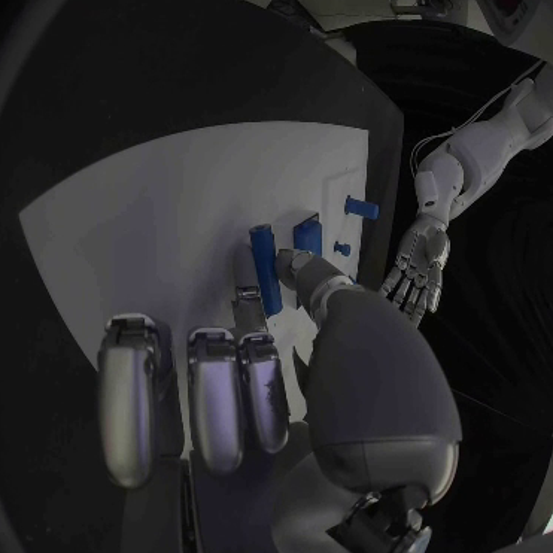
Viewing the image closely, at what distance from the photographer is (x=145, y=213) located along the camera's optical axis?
0.100m

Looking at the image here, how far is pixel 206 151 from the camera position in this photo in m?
0.121

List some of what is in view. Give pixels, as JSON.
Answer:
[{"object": "blue block", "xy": [266, 266]}]

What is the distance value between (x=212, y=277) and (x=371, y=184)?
14.73 inches

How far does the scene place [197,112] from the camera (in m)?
0.109

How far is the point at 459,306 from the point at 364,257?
66.2 centimetres

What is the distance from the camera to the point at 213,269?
0.146 m

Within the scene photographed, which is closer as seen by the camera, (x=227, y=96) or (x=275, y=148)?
(x=227, y=96)

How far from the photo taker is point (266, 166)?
0.163 metres

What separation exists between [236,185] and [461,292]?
0.994 meters

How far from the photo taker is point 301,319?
260 mm

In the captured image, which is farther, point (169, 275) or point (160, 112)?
point (169, 275)

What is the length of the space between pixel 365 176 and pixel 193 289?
1.144 feet

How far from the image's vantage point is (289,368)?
0.849 feet

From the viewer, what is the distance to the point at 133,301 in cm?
10.3

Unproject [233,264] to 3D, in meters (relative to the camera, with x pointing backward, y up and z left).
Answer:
(-0.156, 0.008, 0.034)

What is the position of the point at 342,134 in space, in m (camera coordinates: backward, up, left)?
(-0.248, 0.160, -0.087)

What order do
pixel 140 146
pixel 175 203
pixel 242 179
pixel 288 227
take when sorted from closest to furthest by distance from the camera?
pixel 140 146 < pixel 175 203 < pixel 242 179 < pixel 288 227
